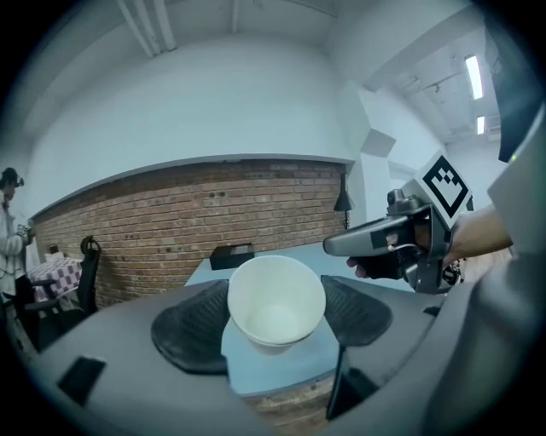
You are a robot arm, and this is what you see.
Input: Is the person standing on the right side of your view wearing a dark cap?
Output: The standing person is on the left side of my view, not the right.
Input: Can you tell how much farther the camera is from the spot at (290, 125) than from the cup seen at (275, 301)? Answer in mm.
Output: ~709 mm.
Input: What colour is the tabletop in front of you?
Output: The tabletop is light blue.
Input: Please compute the straight-line distance between the cup seen at (275, 301) and the spot at (281, 266). Answer in mm.
Output: ~28 mm.
Input: Looking at this photo, what's the depth of the spot at (200, 189)? Answer in mm.
Output: ~818 mm.
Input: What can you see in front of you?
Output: I see a pale cup between my dark gripper fingers above a light blue table, with a hand holding another gripper device on the right, a brick wall behind, and a person standing by a black chair on the left.
